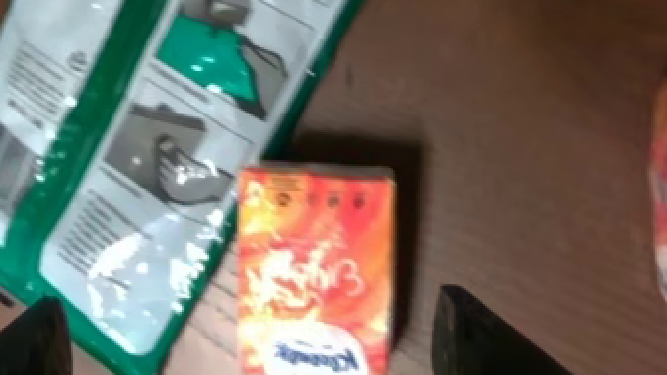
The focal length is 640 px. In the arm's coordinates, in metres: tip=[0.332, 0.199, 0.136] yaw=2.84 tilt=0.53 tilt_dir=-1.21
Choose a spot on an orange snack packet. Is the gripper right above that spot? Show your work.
Orange snack packet: at (316, 212)
Where the gripper would land: (366, 216)
Offset right in the picture ≈ -0.017 m
Offset up in the picture ≈ 0.000 m
Picture right, in the arm's axes = (cos(yaw), sin(yaw)) = (cos(2.84), sin(2.84)) = (-0.955, 0.297)
Picture up, in the arm's axes = (-sin(yaw), cos(yaw)) = (-0.297, -0.955)
Move = offset right · picture right + offset up · picture up = -0.017 · (-0.955, 0.297) + 0.000 · (-0.297, -0.955) = (0.016, -0.005) m
New position = tip + move = (0.332, 0.199) + (0.016, -0.005) = (0.348, 0.194) m
Distance to move = √(0.016² + (-0.005)²) = 0.017 m
Lined up (within 0.02 m)? 0.017 < 0.02, so yes
